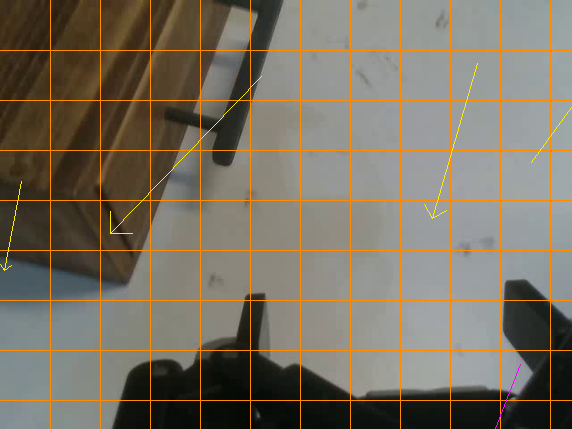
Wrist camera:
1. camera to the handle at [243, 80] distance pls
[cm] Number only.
40.4
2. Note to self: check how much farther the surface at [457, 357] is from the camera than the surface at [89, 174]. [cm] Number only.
10.1
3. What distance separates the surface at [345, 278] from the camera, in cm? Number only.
41.4
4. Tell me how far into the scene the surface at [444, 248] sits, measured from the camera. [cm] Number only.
43.1
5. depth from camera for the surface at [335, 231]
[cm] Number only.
43.1
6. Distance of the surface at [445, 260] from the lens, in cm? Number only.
42.7
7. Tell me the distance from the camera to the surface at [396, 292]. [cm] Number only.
41.2
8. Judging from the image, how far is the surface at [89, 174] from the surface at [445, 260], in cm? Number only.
27.3
